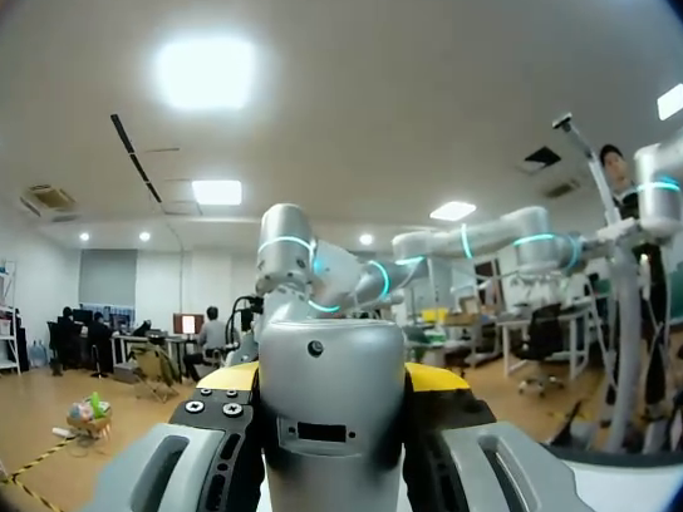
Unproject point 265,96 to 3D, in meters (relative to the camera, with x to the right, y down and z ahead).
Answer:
(-0.565, -1.196, 1.671)

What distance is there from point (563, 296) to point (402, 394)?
11.261 feet

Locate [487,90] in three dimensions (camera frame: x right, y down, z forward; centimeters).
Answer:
(118.7, -132.4, 160.1)

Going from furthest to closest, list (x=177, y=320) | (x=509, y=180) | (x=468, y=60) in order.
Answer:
(x=177, y=320)
(x=509, y=180)
(x=468, y=60)

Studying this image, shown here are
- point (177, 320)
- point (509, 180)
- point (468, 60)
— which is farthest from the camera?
point (177, 320)

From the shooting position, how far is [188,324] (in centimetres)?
390.7

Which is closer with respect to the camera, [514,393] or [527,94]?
[527,94]

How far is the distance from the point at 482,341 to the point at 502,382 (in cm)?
148.6

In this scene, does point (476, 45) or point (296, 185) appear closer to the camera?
point (476, 45)

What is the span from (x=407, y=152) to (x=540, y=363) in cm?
316.1

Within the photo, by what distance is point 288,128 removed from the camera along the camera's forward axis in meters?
2.085

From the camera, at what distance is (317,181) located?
306.2 cm

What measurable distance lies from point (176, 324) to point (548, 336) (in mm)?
5237

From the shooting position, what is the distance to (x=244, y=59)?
1249mm

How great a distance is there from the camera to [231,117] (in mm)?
1821

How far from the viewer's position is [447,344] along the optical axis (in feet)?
6.916

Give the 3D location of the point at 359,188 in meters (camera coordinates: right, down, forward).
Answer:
(0.234, -0.857, 3.321)

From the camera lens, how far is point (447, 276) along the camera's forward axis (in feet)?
16.102

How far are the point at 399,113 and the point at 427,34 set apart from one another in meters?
0.837

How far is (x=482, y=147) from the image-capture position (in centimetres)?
240.5

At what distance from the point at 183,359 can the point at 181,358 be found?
0.561m

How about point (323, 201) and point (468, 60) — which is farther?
point (323, 201)

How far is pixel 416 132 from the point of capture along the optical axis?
222.7 centimetres
